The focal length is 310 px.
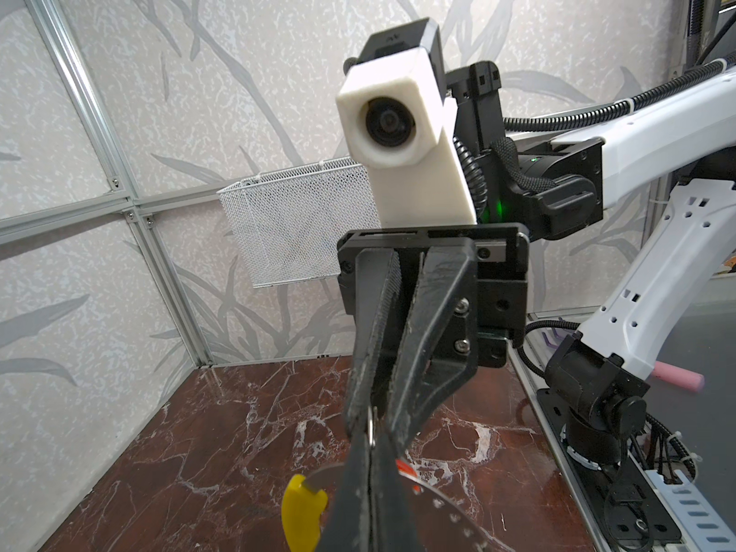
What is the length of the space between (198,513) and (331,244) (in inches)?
17.80

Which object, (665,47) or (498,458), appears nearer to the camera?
(498,458)

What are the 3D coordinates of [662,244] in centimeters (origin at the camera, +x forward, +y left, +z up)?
(31.1, -30.1, 3.0)

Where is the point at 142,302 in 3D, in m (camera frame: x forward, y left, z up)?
(0.680, 0.491, -0.054)

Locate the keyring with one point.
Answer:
[371,434]

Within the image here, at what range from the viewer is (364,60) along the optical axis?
11.6 cm

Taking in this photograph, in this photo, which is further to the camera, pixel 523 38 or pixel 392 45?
pixel 523 38

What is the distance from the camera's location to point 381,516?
0.208 feet

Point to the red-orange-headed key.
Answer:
[405, 469]

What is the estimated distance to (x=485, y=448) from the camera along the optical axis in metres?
0.434

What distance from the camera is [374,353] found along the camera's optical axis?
0.119 meters

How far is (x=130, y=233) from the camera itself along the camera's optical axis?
666 mm

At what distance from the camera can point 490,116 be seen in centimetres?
21.2

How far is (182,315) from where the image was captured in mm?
755

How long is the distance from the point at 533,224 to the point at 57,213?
2.270ft

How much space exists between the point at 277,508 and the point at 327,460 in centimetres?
8.5

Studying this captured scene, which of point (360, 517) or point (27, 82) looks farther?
point (27, 82)

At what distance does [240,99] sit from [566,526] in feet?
2.520

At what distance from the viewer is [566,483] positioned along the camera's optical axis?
1.228 feet
